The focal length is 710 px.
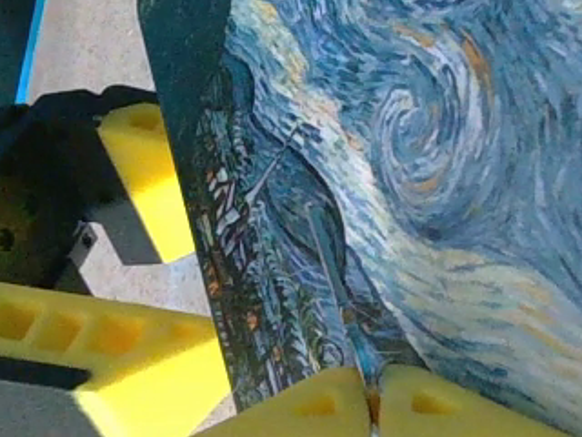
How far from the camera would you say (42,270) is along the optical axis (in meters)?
0.229

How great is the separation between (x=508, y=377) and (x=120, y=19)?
0.411 metres

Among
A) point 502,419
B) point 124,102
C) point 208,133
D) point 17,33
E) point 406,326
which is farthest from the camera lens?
point 17,33

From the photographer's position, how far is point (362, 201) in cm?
11.2

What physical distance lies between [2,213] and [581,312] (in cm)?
17.7

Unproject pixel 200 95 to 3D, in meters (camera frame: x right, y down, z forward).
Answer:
(-0.020, -0.028, 0.162)

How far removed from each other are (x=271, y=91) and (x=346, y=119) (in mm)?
24

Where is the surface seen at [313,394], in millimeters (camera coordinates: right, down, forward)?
(3, 20, 86)

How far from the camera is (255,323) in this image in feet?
0.447

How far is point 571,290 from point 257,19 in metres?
0.089

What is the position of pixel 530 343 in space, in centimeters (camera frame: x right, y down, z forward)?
(2.8, 1.5, 8.3)

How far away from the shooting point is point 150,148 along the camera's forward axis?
224mm

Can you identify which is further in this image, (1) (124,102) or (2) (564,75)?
(1) (124,102)

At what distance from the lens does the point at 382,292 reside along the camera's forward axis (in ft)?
0.349

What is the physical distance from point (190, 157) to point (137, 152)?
0.067 meters

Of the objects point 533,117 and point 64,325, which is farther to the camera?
point 64,325

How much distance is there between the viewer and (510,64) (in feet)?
0.289

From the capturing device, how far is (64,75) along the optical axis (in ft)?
1.777

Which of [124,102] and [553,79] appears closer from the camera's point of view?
[553,79]

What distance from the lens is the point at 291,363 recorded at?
0.125 meters

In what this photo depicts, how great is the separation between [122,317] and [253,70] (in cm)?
6.8

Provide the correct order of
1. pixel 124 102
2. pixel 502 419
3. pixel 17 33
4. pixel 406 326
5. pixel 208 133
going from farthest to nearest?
pixel 17 33 → pixel 124 102 → pixel 208 133 → pixel 406 326 → pixel 502 419

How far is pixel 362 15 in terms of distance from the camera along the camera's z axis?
0.375 feet
